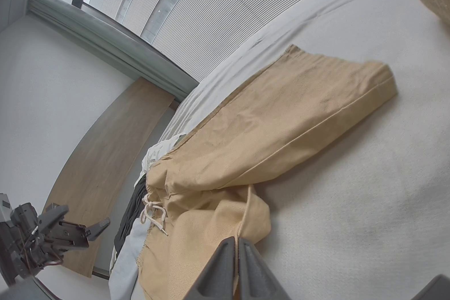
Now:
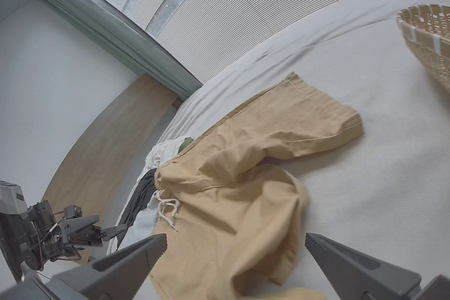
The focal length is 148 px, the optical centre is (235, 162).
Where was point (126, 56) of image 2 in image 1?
[120, 61]
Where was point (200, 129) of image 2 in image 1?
[195, 123]
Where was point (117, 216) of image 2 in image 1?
[117, 224]
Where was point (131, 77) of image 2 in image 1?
[126, 82]
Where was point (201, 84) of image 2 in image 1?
[197, 83]
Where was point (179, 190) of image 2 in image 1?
[170, 192]
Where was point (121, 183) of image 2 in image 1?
[122, 190]
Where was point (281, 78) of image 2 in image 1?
[279, 54]
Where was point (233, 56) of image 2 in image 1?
[228, 51]
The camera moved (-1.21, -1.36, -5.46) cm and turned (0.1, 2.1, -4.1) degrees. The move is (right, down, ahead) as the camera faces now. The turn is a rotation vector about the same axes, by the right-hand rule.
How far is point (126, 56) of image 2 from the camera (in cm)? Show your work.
In image 1: (120, 61)
Lens distortion: too large to triangulate
Depth ≈ 94.2 cm
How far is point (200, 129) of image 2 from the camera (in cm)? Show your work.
In image 1: (195, 123)
Lens distortion: small
Without the rotation = (195, 123) rotated by (-0.1, -2.1, 4.1) degrees = (192, 120)
Disparity in y = 120 - 129 = -9 px, too small to triangulate
Depth ≈ 50.7 cm
